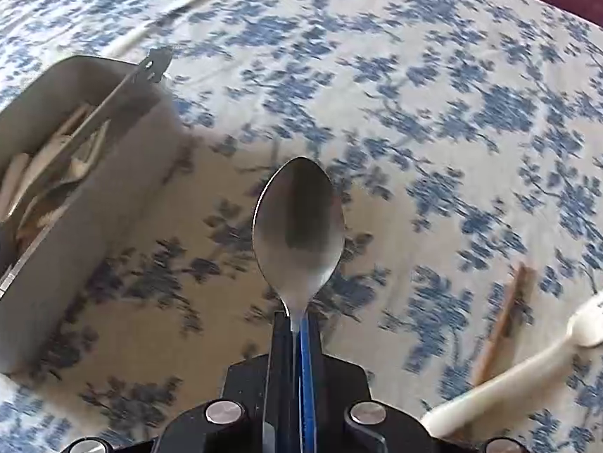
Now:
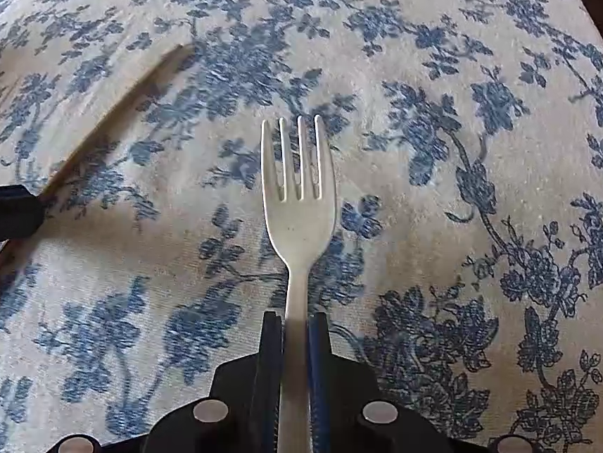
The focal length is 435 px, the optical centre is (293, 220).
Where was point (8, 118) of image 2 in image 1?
[411, 334]
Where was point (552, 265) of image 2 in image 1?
out of view
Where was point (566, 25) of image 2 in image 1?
out of view
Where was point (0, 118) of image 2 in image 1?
[397, 327]
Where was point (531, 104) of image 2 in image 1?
out of view
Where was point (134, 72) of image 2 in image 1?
[556, 332]
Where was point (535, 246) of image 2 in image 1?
out of view
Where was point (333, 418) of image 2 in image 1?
on the gripper
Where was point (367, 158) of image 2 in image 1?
out of view
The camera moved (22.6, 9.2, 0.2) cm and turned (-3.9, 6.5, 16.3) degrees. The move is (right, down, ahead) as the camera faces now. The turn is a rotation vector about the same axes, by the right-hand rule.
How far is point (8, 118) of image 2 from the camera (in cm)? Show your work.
In image 1: (411, 334)
Lens distortion: too large to triangulate
Depth ≈ 22.2 cm
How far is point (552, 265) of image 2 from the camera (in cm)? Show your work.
In image 1: out of view, so can't triangulate
Depth ≈ 14.8 cm
